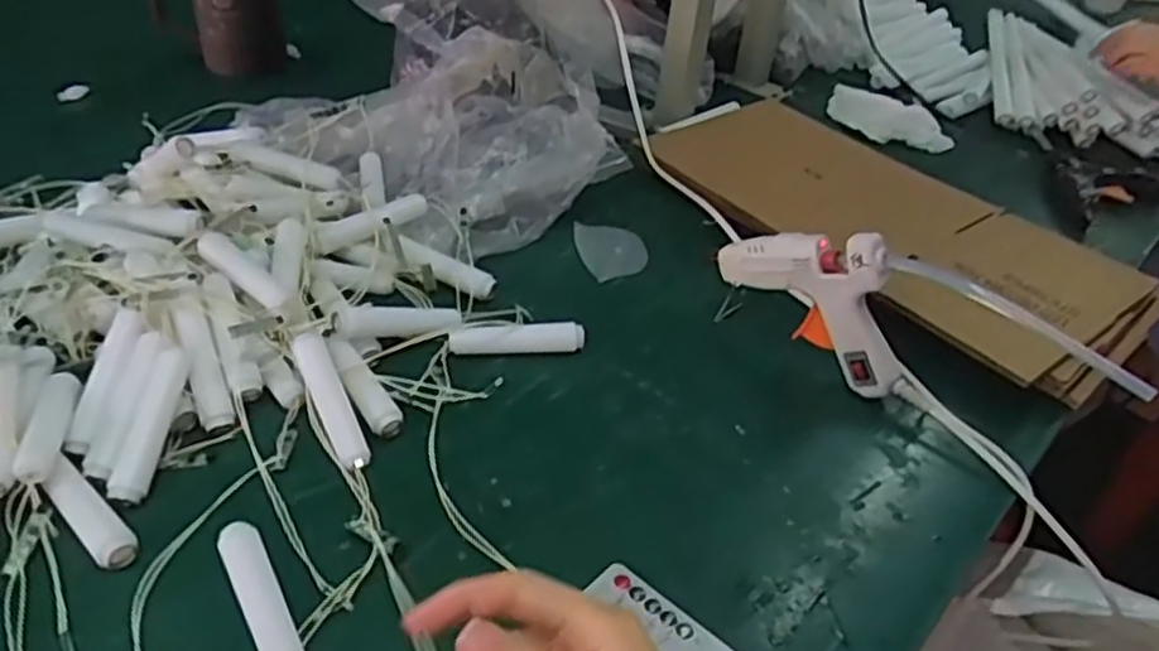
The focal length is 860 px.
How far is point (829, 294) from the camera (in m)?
0.558
